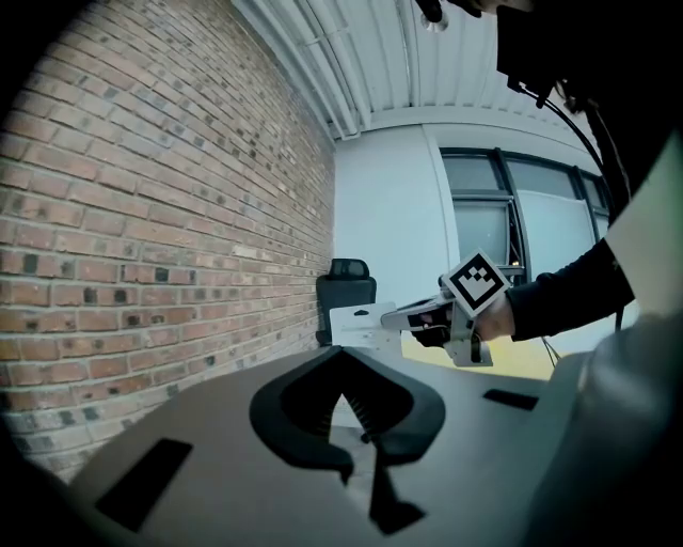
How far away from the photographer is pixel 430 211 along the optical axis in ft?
4.275

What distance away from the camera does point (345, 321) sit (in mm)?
291

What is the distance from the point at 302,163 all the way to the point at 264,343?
117.3cm

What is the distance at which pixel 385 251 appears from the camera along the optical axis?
1414 millimetres

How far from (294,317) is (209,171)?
0.839m

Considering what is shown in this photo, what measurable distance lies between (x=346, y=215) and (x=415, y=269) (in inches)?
33.24

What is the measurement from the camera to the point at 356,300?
1266 millimetres

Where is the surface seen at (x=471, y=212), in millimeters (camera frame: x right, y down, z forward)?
(1531, -676, 1503)

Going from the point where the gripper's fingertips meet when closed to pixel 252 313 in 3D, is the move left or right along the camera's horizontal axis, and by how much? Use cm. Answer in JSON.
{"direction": "left", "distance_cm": 38.7}

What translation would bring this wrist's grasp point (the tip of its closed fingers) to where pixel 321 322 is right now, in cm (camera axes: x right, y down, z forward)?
(-14.4, 35.7, 113.1)

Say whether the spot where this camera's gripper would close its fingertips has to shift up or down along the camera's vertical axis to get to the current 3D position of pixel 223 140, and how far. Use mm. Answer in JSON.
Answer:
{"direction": "up", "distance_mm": 576}

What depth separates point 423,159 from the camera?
134.7 centimetres

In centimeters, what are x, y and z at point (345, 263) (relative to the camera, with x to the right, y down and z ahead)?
(5.2, -5.8, 132.1)

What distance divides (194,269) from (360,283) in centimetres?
110.1

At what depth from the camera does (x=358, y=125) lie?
4.476 feet

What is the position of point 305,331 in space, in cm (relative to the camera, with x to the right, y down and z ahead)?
(-22.7, 42.1, 105.4)

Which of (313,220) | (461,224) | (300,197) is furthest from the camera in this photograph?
(461,224)

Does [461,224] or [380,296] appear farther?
[461,224]

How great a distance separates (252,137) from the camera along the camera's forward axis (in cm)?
59.1

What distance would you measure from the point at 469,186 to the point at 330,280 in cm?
199.6

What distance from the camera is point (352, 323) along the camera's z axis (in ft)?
0.939

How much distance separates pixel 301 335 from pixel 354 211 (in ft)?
4.018

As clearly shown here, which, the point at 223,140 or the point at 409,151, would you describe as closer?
the point at 223,140

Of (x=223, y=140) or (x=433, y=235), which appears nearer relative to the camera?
(x=223, y=140)

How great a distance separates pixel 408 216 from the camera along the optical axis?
1.369 meters

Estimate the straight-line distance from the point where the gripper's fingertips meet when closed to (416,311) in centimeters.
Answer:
15.4

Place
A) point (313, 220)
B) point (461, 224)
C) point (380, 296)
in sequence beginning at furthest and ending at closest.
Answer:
point (461, 224)
point (380, 296)
point (313, 220)
